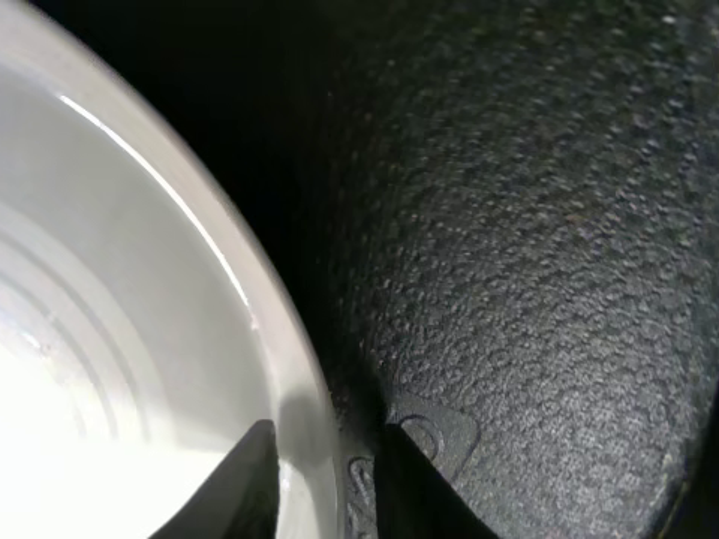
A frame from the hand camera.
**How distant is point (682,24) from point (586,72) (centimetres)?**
Around 1.5 centimeters, point to point.

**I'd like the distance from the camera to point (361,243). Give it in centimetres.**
Depth: 8.9 centimeters.

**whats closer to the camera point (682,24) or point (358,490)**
That would be point (682,24).

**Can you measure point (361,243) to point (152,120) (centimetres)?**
Roughly 4.2 centimeters.

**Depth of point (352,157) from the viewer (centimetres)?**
8.5 centimeters, roughly.

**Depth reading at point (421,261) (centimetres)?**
Point (421,261) sits about 9.0 centimeters away.

